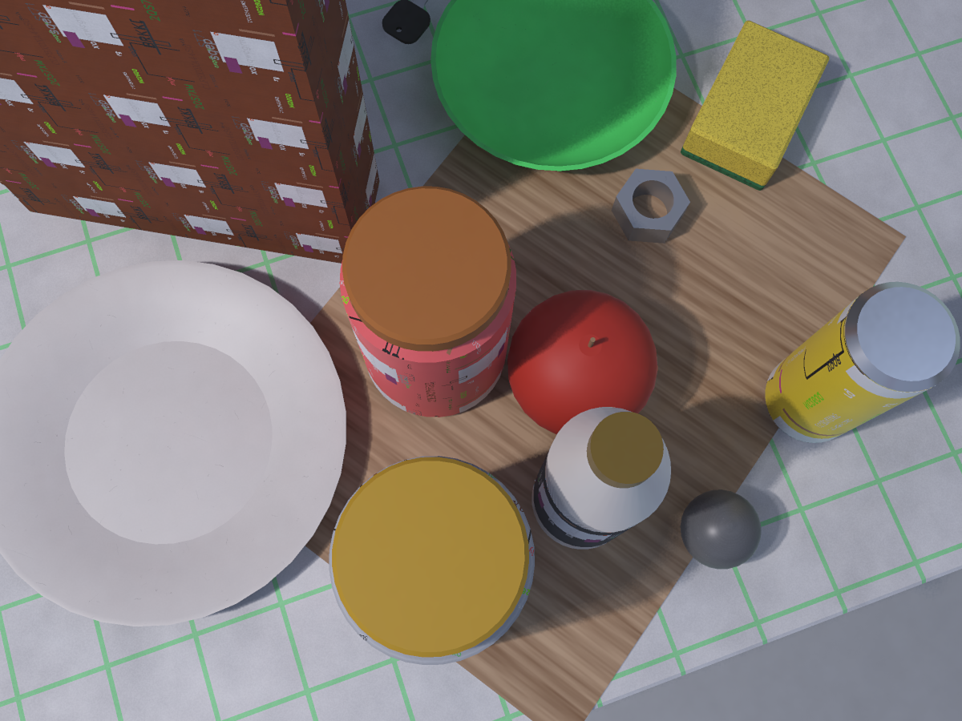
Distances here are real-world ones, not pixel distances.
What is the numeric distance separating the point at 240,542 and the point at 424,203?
0.728 feet

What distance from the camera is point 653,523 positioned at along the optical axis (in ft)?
1.834

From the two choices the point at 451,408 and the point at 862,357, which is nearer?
the point at 862,357

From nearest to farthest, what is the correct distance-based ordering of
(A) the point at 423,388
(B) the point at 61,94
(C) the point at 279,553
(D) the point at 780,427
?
(B) the point at 61,94
(A) the point at 423,388
(C) the point at 279,553
(D) the point at 780,427

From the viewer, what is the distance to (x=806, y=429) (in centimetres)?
54.6

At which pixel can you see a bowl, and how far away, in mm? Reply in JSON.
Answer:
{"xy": [554, 77], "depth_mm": 629}

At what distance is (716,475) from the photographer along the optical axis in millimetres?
567

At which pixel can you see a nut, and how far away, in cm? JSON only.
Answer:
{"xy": [656, 188], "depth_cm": 60.2}

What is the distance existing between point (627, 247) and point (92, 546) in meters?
0.353

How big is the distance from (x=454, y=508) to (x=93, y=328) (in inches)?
11.04

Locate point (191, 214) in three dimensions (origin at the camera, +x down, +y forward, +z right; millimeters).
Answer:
(-83, 560, -164)

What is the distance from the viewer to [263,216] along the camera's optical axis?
544 millimetres

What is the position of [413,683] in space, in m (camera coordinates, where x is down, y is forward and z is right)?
(0.175, 0.535, -0.037)

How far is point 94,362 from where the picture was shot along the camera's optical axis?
572mm

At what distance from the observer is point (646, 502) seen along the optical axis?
43.6cm

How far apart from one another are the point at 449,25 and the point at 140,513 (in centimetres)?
34.4

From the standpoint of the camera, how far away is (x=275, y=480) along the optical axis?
55.5 centimetres

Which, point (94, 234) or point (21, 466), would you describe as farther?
point (94, 234)

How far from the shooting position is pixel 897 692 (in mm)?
1378
